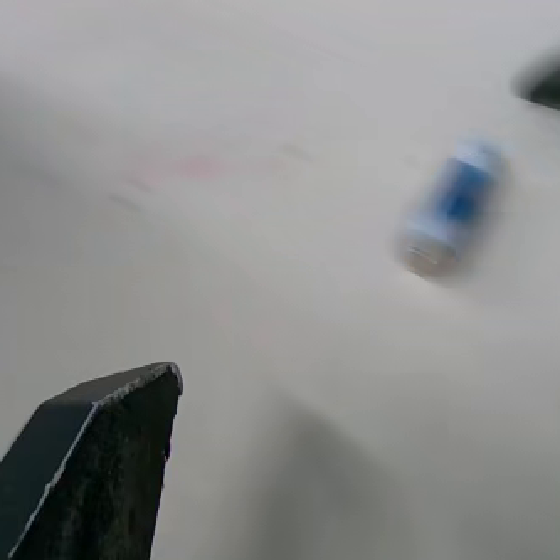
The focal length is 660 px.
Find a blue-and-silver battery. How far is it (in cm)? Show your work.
Location: (438, 229)
Endpoints: (431, 196), (476, 221)
Apparent size = √((476 − 431)² + (221 − 196)²) = 51 px
True size ≈ 1.4 cm
Depth = focal length × true size ÷ apparent size = 660 × 1.4 ÷ 51 = 18.1 cm
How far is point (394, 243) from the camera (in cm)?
17.9
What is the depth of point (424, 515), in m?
0.12
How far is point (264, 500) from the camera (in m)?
0.13
